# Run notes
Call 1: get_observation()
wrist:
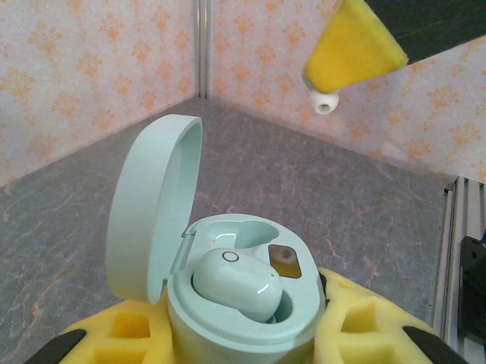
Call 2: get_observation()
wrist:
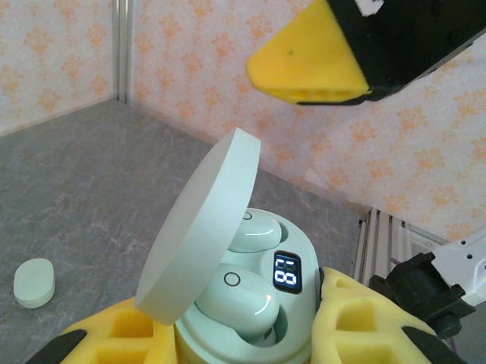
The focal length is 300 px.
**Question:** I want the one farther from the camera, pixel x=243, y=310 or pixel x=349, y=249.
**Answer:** Pixel x=349, y=249

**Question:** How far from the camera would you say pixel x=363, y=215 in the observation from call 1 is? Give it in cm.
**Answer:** Approximately 55.0 cm

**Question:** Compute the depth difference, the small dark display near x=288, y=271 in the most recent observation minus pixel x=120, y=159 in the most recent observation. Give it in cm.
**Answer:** Approximately -52.9 cm

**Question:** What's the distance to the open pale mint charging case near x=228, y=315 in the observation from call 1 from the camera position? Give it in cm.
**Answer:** Approximately 6.7 cm

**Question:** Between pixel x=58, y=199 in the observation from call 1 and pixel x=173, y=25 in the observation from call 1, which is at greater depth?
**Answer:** Pixel x=173, y=25 in the observation from call 1

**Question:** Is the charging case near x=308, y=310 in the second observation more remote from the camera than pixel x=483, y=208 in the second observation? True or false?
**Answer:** False

